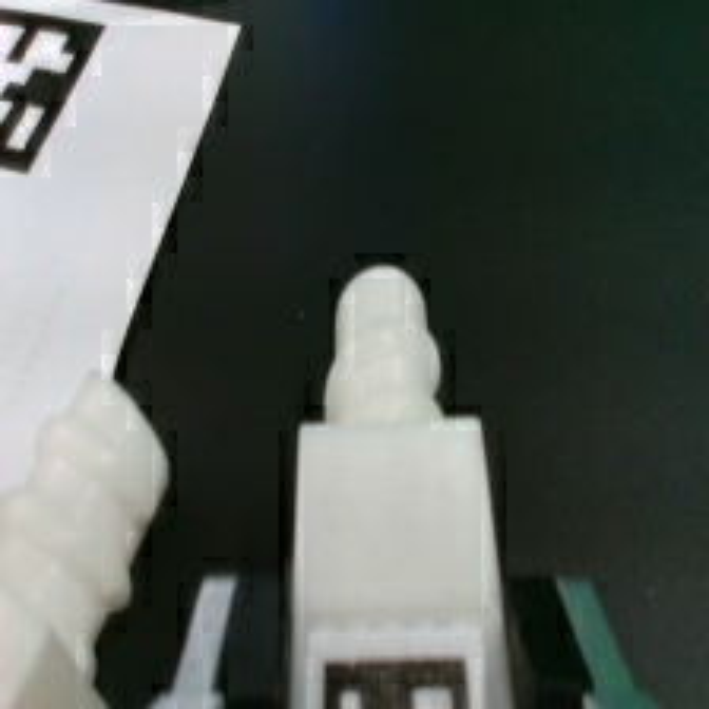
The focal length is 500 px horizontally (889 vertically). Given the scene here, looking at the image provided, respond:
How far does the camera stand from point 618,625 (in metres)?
0.103

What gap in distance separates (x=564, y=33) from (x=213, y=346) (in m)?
0.139

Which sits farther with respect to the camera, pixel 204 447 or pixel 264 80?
pixel 264 80

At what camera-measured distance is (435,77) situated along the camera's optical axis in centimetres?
17.3

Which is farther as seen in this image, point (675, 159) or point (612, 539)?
point (675, 159)

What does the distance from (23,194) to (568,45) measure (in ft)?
0.595

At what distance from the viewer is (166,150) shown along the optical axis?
0.524 ft

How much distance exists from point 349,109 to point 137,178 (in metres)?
0.068

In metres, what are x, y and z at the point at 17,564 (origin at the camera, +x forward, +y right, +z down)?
(0.083, -0.056, 0.020)

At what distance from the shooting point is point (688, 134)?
0.160 metres

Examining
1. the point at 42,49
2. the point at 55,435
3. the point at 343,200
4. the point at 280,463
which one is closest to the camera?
the point at 55,435

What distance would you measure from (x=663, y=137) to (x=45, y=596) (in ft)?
0.583

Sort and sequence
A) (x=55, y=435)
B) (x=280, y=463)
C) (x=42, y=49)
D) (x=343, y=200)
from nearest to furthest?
(x=55, y=435), (x=280, y=463), (x=343, y=200), (x=42, y=49)

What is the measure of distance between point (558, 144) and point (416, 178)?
4.6 cm

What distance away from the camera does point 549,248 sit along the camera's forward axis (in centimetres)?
14.3

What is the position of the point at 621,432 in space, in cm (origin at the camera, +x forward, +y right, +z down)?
(12.0, 6.3, 1.1)

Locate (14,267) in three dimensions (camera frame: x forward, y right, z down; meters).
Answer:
(0.141, -0.097, -0.013)

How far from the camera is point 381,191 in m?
0.152

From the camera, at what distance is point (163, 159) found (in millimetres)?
158

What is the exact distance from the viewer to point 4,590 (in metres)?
0.075

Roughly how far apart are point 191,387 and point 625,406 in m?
0.107

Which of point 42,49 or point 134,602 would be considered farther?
point 42,49

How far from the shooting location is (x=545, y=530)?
0.111m
